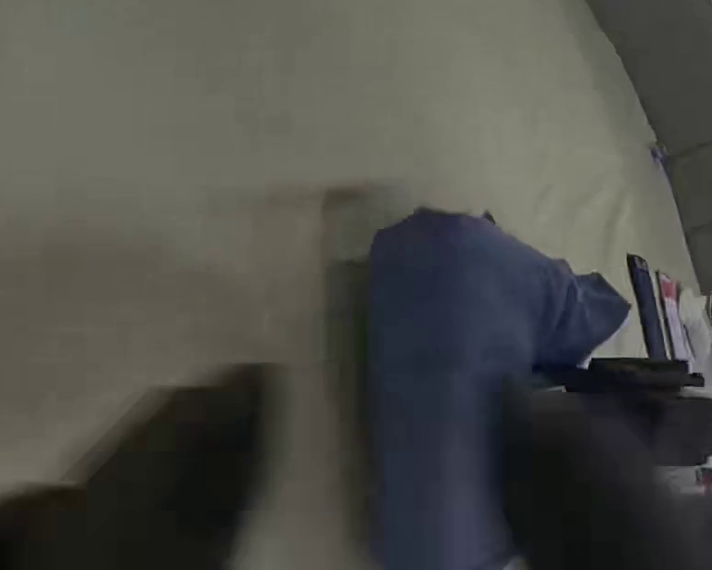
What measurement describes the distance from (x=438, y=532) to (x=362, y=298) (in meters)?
0.10

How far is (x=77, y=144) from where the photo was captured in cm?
13.7

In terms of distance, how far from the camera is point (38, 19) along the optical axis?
12.9 cm

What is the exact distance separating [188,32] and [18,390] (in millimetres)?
138

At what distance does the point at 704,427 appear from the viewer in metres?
0.22

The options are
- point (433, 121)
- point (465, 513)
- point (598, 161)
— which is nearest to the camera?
point (465, 513)

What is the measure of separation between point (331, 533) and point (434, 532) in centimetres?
4.0

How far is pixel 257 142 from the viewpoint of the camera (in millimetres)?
191

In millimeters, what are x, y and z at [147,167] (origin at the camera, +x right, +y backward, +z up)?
(-66, -154, 34)

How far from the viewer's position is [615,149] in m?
0.71

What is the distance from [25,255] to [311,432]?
10.9 cm

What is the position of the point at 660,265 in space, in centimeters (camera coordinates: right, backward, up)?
(47.3, -73.6, 1.0)

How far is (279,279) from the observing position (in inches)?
7.34

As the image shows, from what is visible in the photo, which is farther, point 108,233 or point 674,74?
point 674,74

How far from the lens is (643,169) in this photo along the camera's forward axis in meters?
0.81

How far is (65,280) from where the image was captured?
129 mm

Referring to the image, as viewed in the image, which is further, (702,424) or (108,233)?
(702,424)

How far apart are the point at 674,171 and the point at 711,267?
0.695 ft

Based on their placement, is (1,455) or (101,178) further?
(101,178)

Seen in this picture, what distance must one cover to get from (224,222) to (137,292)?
4.1cm

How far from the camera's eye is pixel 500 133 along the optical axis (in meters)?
0.39

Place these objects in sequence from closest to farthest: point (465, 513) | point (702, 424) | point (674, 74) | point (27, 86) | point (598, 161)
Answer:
point (27, 86)
point (465, 513)
point (702, 424)
point (598, 161)
point (674, 74)

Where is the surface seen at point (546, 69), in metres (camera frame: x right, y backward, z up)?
(0.229, -0.560, 0.251)
